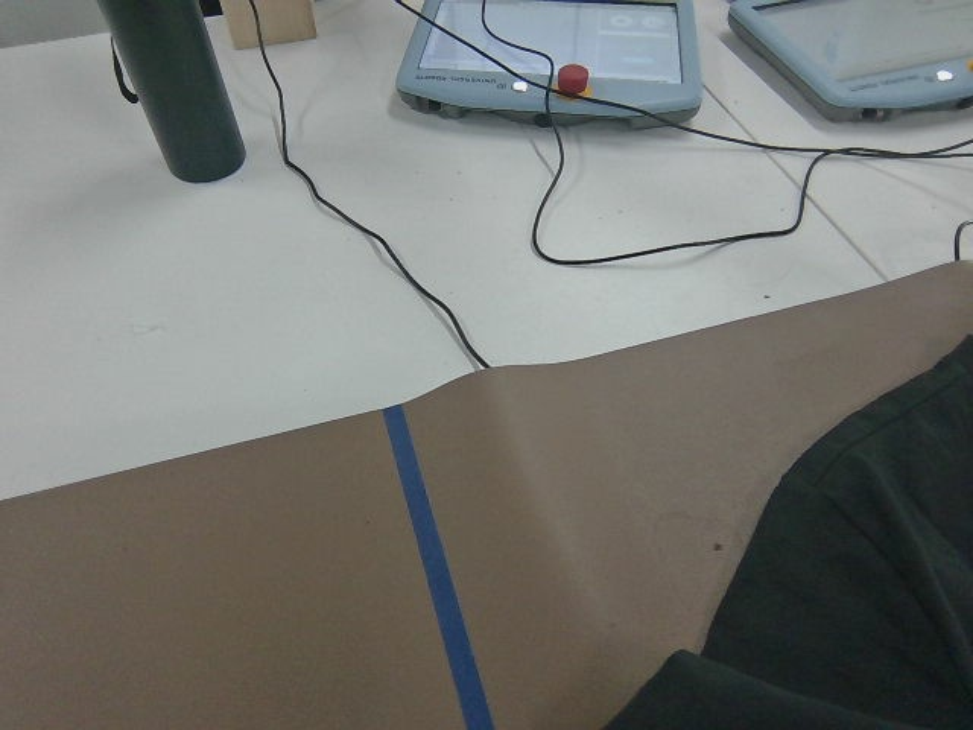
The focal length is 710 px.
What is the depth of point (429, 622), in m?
0.290
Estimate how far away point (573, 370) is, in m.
0.371
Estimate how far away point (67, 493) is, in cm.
32.8
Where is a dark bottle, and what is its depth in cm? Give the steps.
Position in the image: (160, 37)
Edges: (138, 97), (216, 66)
Span in the image = sqrt((216 - 138)**2 + (97 - 66)**2) = 84 px
True span ~ 6.8 cm
Depth = focal length * true span / span in the image = 710 * 6.8 / 84 = 57.5 cm
